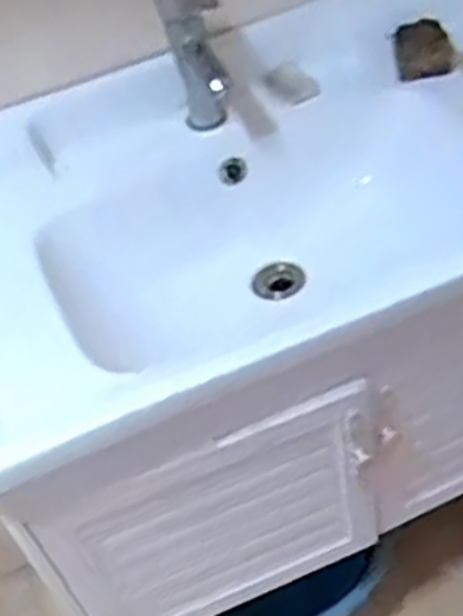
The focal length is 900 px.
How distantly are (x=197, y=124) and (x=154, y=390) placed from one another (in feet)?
1.04

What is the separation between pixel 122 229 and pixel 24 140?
0.14 metres

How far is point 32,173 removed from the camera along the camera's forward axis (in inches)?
43.41

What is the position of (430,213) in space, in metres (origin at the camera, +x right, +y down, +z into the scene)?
(0.235, -0.109, 1.078)

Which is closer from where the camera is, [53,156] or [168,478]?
[168,478]

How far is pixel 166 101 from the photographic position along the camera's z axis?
3.675ft

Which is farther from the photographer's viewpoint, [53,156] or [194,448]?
[53,156]

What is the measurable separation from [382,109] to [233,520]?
53.3cm

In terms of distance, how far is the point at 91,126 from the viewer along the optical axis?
1110 mm

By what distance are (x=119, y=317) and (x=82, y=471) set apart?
0.25 metres

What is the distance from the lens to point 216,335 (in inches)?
44.62

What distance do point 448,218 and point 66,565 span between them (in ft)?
1.92

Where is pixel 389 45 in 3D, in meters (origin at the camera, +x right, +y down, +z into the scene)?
(0.197, -0.316, 1.164)

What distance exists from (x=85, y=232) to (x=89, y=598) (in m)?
0.42

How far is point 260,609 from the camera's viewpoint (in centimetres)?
147.7

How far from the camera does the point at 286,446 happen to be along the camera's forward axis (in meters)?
0.97

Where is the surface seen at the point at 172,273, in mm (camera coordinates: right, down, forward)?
(-69, -38, 1126)

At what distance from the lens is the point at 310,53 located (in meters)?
1.18

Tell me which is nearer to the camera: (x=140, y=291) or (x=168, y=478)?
(x=168, y=478)

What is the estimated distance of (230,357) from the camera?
1.13m

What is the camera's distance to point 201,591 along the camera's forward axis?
3.463 feet
